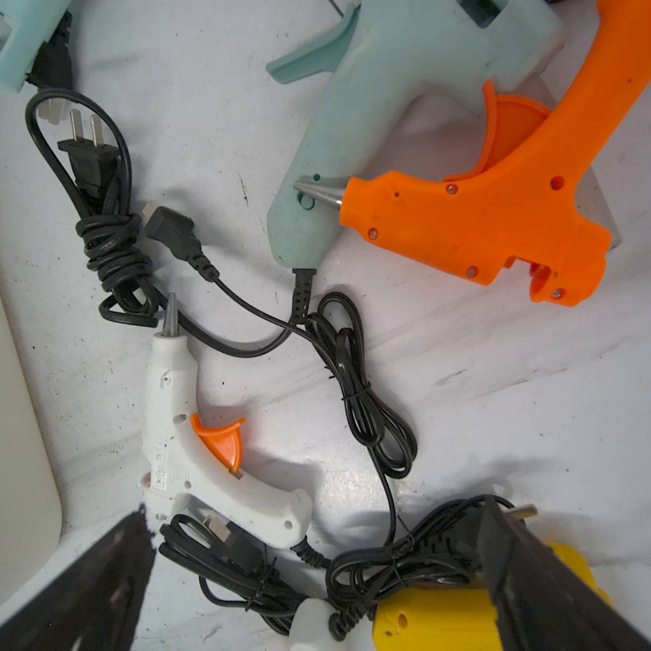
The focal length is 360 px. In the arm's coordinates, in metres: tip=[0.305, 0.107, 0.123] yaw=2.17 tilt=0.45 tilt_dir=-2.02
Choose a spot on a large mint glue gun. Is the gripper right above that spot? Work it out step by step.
Large mint glue gun: pixel (400, 50)
Spot straight below the gripper: (366, 416)
Offset right in the image ≈ 0.015 m
Offset up in the image ≈ 0.152 m
Image right, in the arm's axes = (cos(yaw), sin(yaw)) = (cos(2.17), sin(2.17)) = (-0.564, 0.826)
Image up, in the arm's axes = (-sin(yaw), cos(yaw)) = (-0.826, -0.564)
Move = offset right × image right + offset up × image up = 0.015 × (-0.564, 0.826) + 0.152 × (-0.826, -0.564) = (-0.134, -0.073) m
Target = tip + move = (0.305, 0.107) + (-0.134, -0.073) = (0.171, 0.034) m
Distance to move = √((-0.134)² + (-0.073)²) = 0.153 m
Lined up (within 0.02 m)? 0.153 ≥ 0.02, so no
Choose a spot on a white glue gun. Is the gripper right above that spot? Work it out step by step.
White glue gun: pixel (193, 455)
Spot straight below the gripper: (366, 416)
Offset right in the image ≈ -0.098 m
Offset up in the image ≈ -0.026 m
Image right, in the arm's axes = (cos(yaw), sin(yaw)) = (cos(2.17), sin(2.17)) = (-0.564, 0.826)
Image up, in the arm's axes = (-sin(yaw), cos(yaw)) = (-0.826, -0.564)
Move = offset right × image right + offset up × image up = -0.098 × (-0.564, 0.826) + (-0.026) × (-0.826, -0.564) = (0.077, -0.066) m
Target = tip + move = (0.305, 0.107) + (0.077, -0.066) = (0.382, 0.041) m
Distance to move = √(0.077² + (-0.066)²) = 0.101 m
Lined up (within 0.02 m)? 0.101 ≥ 0.02, so no
